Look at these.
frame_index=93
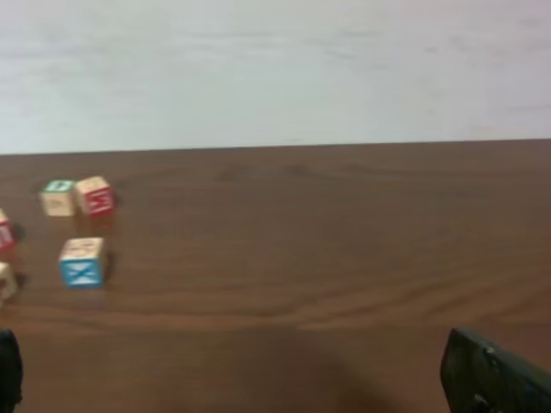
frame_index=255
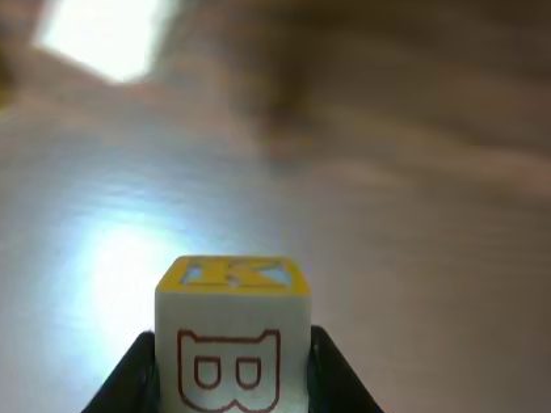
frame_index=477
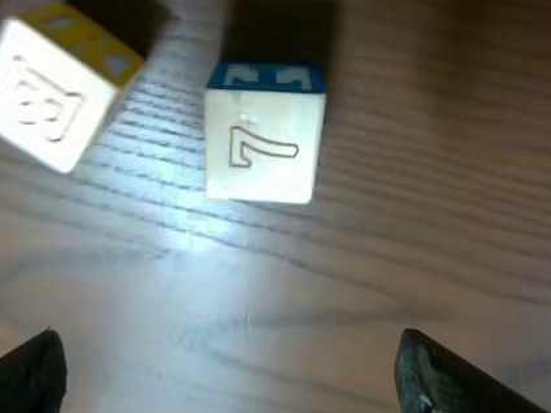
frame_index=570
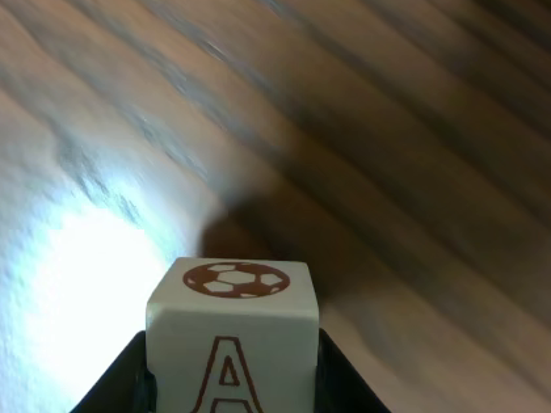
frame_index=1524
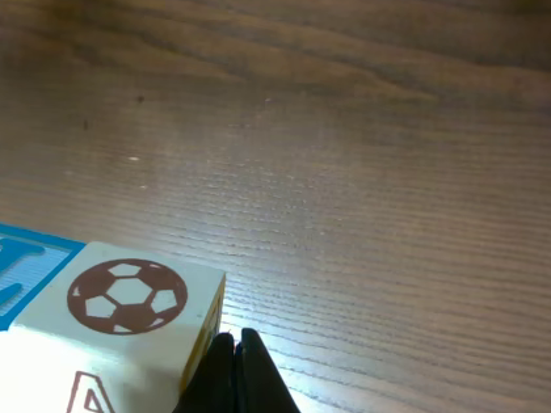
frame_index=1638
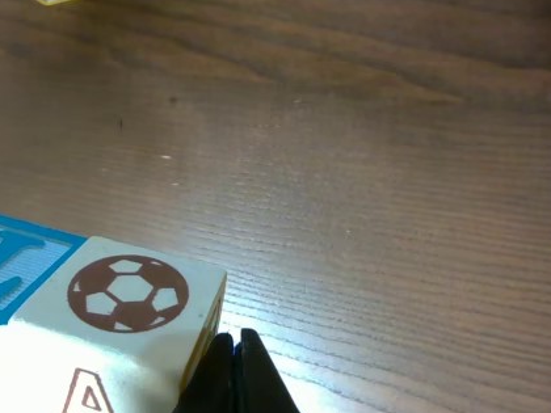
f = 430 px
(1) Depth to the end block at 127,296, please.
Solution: Looks like 0.083 m.
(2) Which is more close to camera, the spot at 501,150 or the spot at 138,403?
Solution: Looks like the spot at 138,403.
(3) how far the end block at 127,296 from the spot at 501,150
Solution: Looks like 0.215 m.
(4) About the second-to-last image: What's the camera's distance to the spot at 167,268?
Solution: That's 0.098 m.
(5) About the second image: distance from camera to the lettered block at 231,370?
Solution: 0.076 m.
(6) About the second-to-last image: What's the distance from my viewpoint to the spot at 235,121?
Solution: 0.237 m, roughly.
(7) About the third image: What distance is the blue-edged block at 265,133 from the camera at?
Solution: Roughly 0.107 m.
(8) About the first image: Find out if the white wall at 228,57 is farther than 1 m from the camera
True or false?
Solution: False.
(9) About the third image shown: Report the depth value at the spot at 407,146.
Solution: Roughly 0.141 m.
